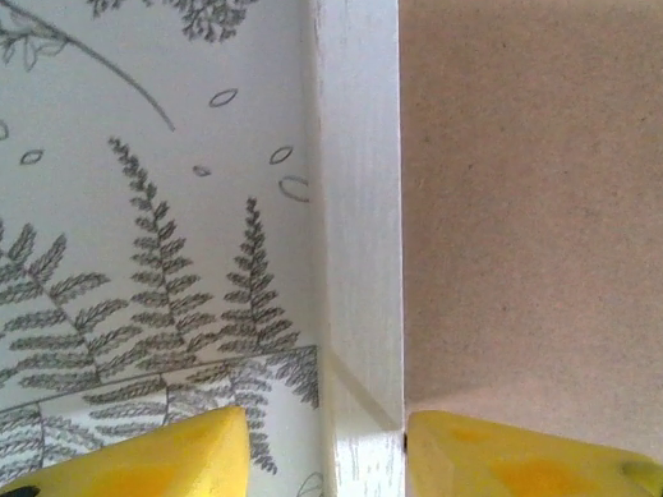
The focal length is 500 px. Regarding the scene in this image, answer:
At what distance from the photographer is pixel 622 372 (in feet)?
0.356

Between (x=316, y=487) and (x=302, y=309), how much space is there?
0.142ft

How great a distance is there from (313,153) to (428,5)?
3.5 centimetres

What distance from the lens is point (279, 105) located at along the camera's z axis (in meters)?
0.099

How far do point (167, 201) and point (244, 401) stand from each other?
0.046m

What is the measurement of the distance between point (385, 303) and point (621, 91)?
6.3cm

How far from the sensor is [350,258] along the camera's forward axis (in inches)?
3.73

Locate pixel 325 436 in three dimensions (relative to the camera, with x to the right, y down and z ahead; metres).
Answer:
(-0.001, 0.043, 0.113)

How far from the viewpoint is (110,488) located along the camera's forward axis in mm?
70

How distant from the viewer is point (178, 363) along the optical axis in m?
0.105

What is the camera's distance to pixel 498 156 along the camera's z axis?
9.6 cm

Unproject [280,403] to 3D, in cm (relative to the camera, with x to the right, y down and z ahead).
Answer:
(-1.1, 3.4, 11.0)

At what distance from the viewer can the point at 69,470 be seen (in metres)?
0.069

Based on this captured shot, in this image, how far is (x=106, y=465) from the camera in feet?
0.234

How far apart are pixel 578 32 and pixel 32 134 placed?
0.346ft

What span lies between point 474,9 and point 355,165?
0.037 meters

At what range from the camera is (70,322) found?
101mm

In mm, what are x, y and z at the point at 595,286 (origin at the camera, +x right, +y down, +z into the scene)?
(56, 8, 103)
